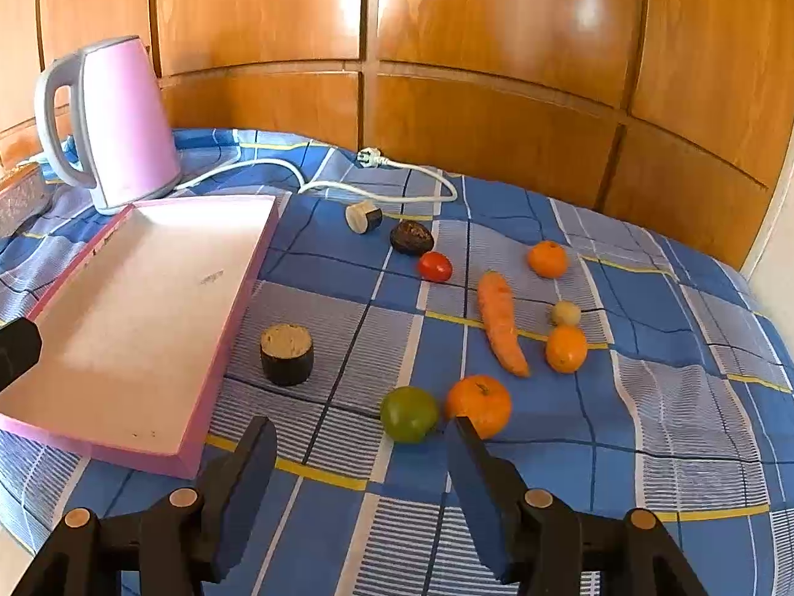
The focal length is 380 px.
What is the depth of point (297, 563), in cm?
15.5
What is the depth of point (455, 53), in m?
0.411
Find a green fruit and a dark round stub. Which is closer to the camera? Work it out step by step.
Green fruit: at (409, 413), depth: about 20.0 cm
Dark round stub: at (286, 355), depth: about 22.6 cm
Comparison: 20.0 < 22.6
Answer: green fruit
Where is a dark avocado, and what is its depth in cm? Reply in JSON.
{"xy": [412, 236], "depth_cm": 35.5}
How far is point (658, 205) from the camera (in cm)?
45.5
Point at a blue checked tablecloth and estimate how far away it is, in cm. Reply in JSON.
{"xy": [675, 416], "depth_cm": 21.4}
